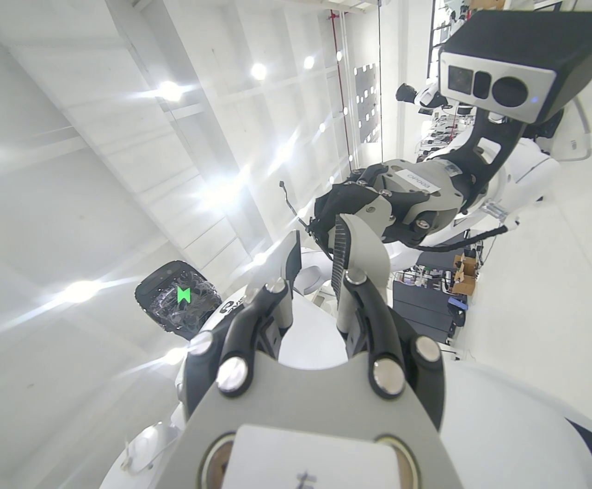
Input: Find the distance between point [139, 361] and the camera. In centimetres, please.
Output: 366.7 centimetres
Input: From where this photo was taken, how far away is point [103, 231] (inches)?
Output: 132.0 inches
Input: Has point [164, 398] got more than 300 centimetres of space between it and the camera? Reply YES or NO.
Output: YES
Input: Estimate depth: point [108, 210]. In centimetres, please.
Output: 336.5 centimetres
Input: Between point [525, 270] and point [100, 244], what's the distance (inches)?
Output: 227.3 inches
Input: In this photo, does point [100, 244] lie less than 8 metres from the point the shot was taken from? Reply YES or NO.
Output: YES
